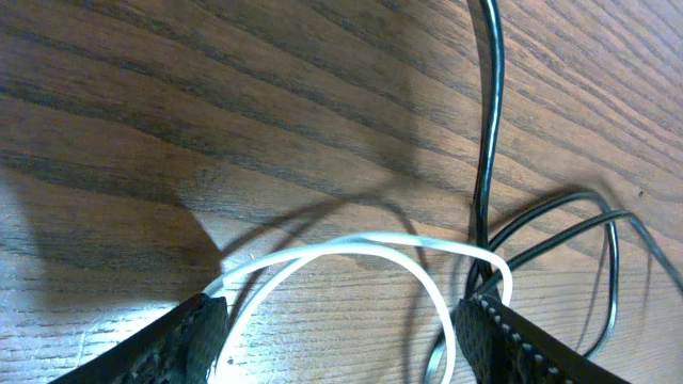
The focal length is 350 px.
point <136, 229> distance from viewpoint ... 0.088 meters
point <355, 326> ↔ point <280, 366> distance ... 0.031 meters
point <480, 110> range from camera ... 0.128 meters
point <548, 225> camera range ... 0.172 meters
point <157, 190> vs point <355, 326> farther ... Point <355, 326>
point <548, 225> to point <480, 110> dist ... 0.082 meters
